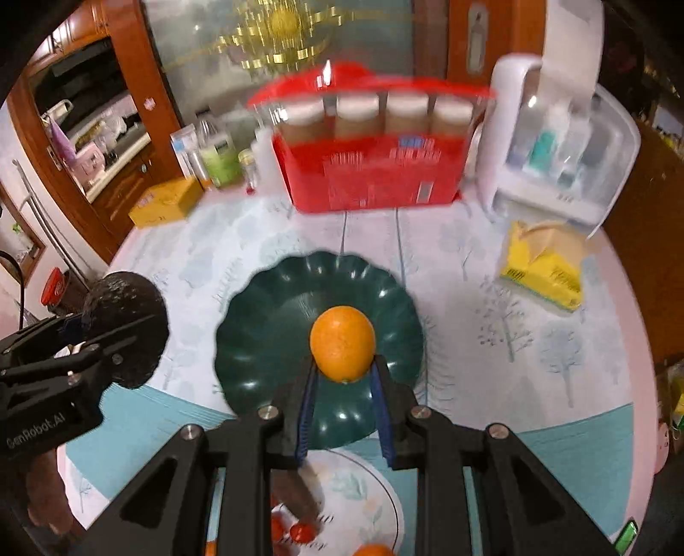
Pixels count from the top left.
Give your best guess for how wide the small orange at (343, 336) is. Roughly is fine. About 3 centimeters across.
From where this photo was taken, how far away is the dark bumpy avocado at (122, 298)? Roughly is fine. About 10 centimeters from the camera.
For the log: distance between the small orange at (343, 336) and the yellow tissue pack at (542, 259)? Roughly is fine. roughly 31 centimeters
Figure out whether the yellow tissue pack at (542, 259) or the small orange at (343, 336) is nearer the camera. It looks like the small orange is nearer.
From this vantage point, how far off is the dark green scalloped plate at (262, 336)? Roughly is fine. I'd say 31 centimeters.
